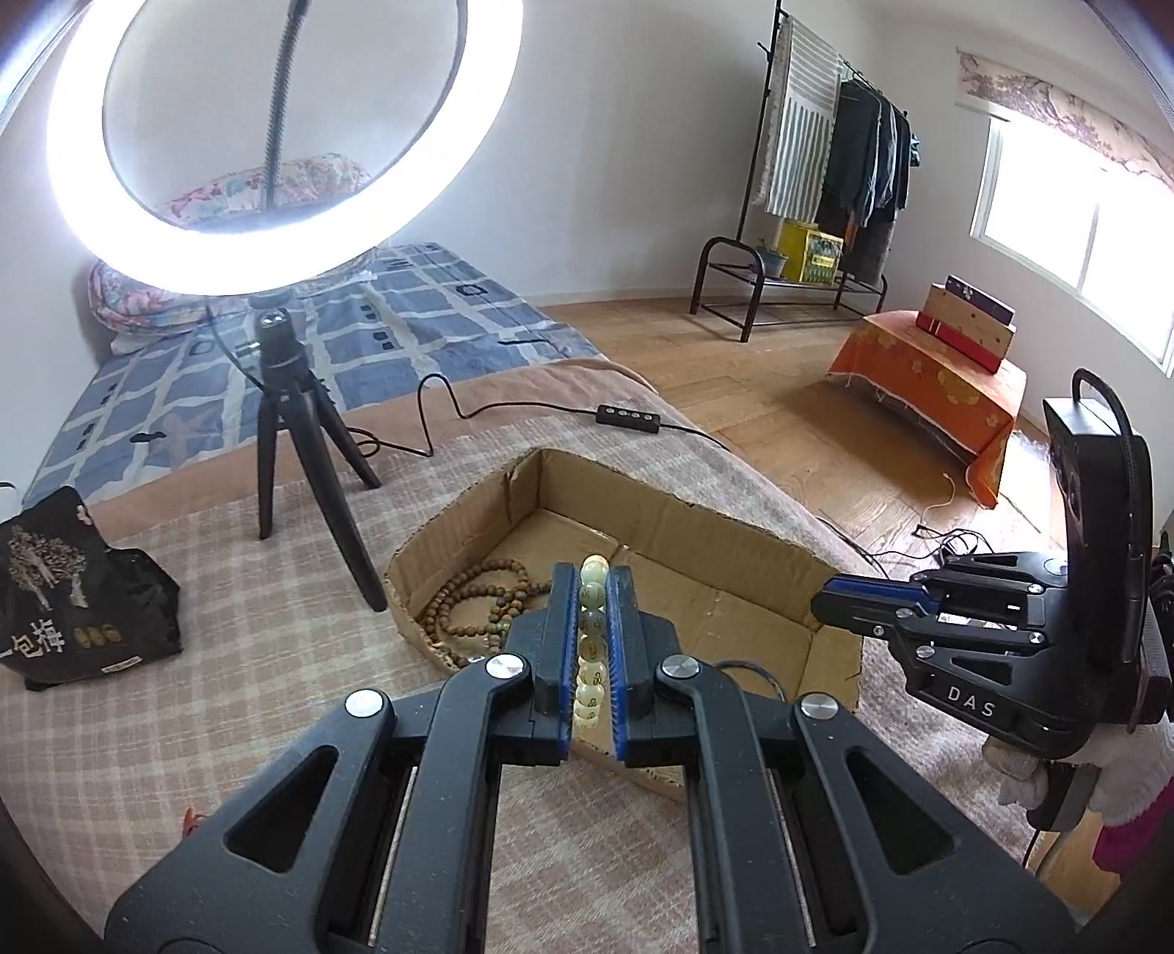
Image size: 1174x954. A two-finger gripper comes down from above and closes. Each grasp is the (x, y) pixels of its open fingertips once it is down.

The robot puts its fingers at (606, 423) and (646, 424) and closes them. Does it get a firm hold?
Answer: No

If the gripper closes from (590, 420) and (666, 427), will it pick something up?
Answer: Yes

